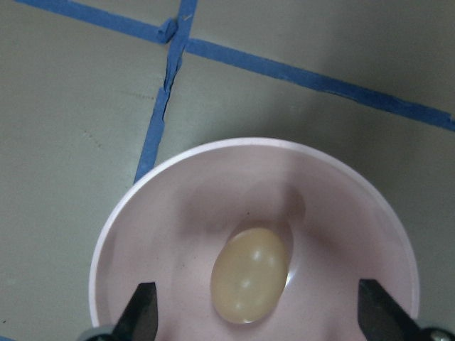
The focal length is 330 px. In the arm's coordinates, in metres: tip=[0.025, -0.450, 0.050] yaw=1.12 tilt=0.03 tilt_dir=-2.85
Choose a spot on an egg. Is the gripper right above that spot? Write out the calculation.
Egg: at (250, 268)
Spot straight below the gripper: (253, 272)
Gap right in the picture ~ -0.001 m
Gap up in the picture ~ 0.003 m
Picture right, in the arm's axes = (cos(yaw), sin(yaw)) = (cos(1.12), sin(1.12)) = (0.436, 0.900)
Picture up, in the arm's axes = (-sin(yaw), cos(yaw)) = (-0.900, 0.436)
Move = gap right * picture right + gap up * picture up = -0.001 * (0.436, 0.900) + 0.003 * (-0.900, 0.436) = (-0.003, 0.000) m
New position = tip + move = (0.025, -0.450) + (-0.003, 0.000) = (0.022, -0.450) m
Length of the move = sqrt((-0.003)**2 + 0.000**2) = 0.003 m
Lined up (within 0.02 m)? 0.003 < 0.02, so yes
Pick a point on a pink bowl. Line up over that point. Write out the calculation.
Pink bowl: at (165, 234)
Spot straight below the gripper: (253, 272)
Gap right in the picture ~ -0.052 m
Gap up in the picture ~ 0.018 m
Picture right, in the arm's axes = (cos(yaw), sin(yaw)) = (cos(1.12), sin(1.12)) = (0.436, 0.900)
Picture up, in the arm's axes = (-sin(yaw), cos(yaw)) = (-0.900, 0.436)
Move = gap right * picture right + gap up * picture up = -0.052 * (0.436, 0.900) + 0.018 * (-0.900, 0.436) = (-0.039, -0.039) m
New position = tip + move = (0.025, -0.450) + (-0.039, -0.039) = (-0.014, -0.489) m
Length of the move = sqrt((-0.039)**2 + (-0.039)**2) = 0.055 m
Lined up to begin with (within 0.02 m)? 0.055 >= 0.02, so no
